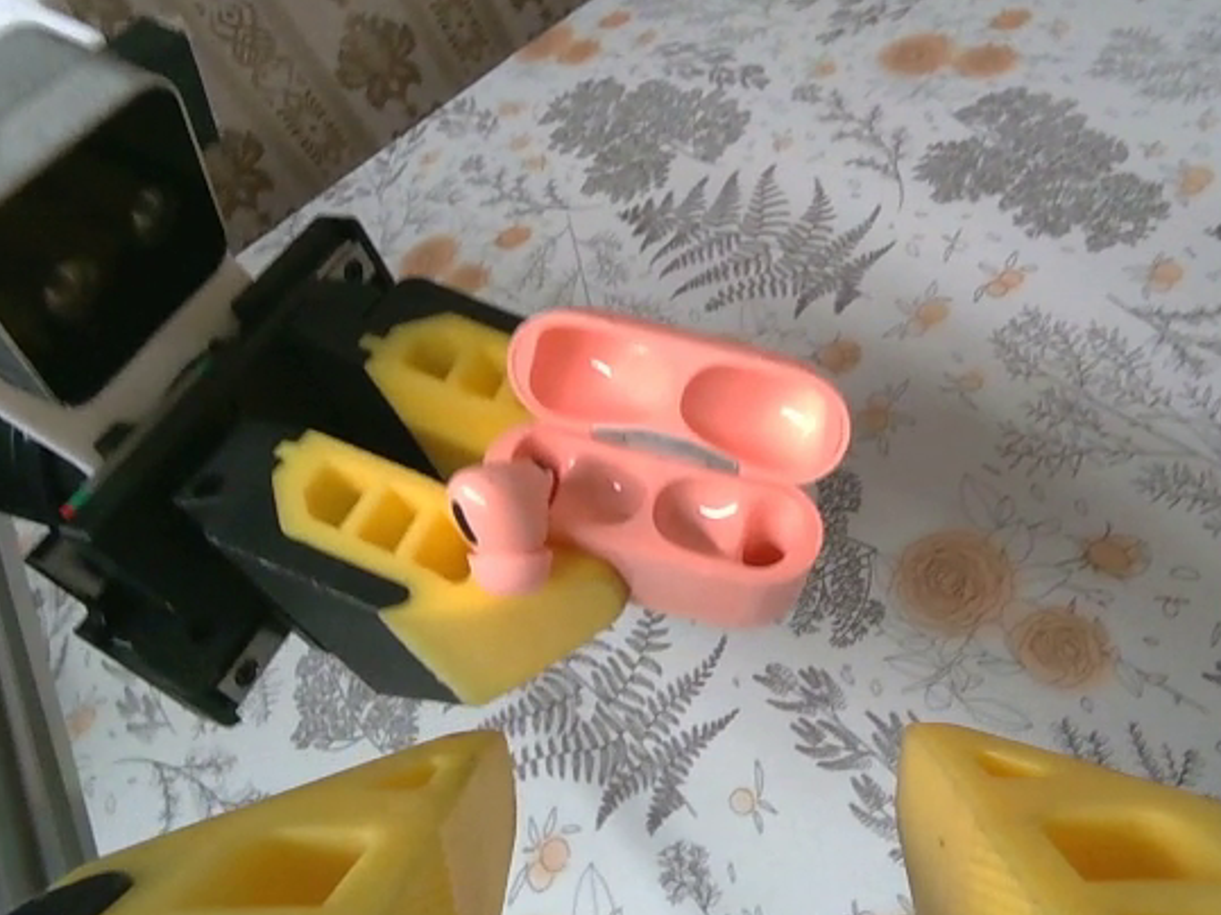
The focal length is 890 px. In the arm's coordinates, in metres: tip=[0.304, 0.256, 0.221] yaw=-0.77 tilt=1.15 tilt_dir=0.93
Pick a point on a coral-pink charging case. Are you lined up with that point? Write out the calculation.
Coral-pink charging case: pixel (712, 544)
Where the gripper would land if lowered straight down: below the picture
Gap right in the picture ≈ -0.008 m
Gap up in the picture ≈ 0.052 m
Picture right, in the arm's axes = (cos(yaw), sin(yaw)) = (cos(-0.77), sin(-0.77)) = (0.718, -0.696)
Picture up, in the arm's axes = (-sin(yaw), cos(yaw)) = (0.696, 0.718)
Move = gap right × picture right + gap up × picture up = -0.008 × (0.718, -0.696) + 0.052 × (0.696, 0.718) = (0.030, 0.043) m
Goal = tip + move = (0.304, 0.256) + (0.030, 0.043) = (0.334, 0.299) m
Distance to move = √(0.030² + 0.043²) = 0.052 m
Lined up (within 0.02 m)? 0.052 ≥ 0.02, so no
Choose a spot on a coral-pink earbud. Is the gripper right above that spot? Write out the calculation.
Coral-pink earbud: pixel (499, 501)
Where the gripper would land if lowered straight down: below the picture
Gap right in the picture ≈ -0.033 m
Gap up in the picture ≈ 0.047 m
Picture right, in the arm's axes = (cos(yaw), sin(yaw)) = (cos(-0.77), sin(-0.77)) = (0.718, -0.696)
Picture up, in the arm's axes = (-sin(yaw), cos(yaw)) = (0.696, 0.718)
Move = gap right × picture right + gap up × picture up = -0.033 × (0.718, -0.696) + 0.047 × (0.696, 0.718) = (0.009, 0.057) m
Goal = tip + move = (0.304, 0.256) + (0.009, 0.057) = (0.313, 0.313) m
Distance to move = √(0.009² + 0.057²) = 0.058 m
Lined up (within 0.02 m)? 0.058 ≥ 0.02, so no
